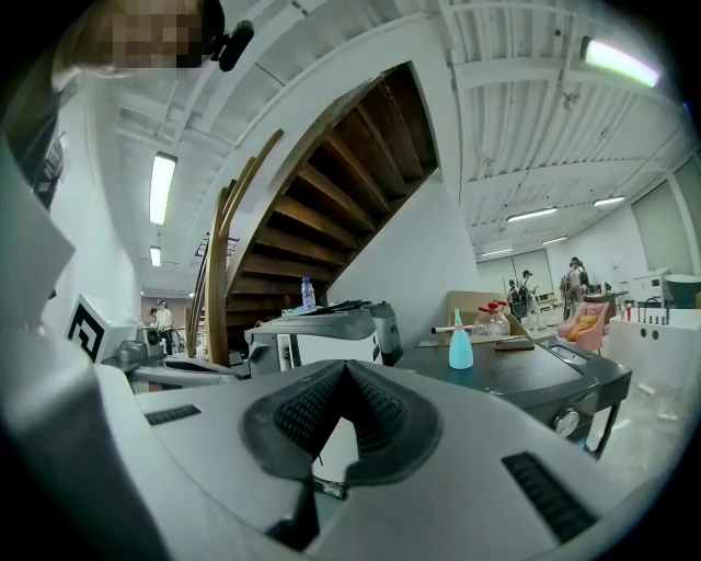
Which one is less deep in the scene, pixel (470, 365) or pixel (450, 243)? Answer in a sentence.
Pretty sure it's pixel (470, 365).
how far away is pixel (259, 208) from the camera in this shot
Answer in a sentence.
The camera is 1.03 meters from pixel (259, 208).
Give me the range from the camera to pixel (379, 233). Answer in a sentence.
The depth is 1.97 meters.
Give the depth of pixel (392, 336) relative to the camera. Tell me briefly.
Depth: 1.39 meters.
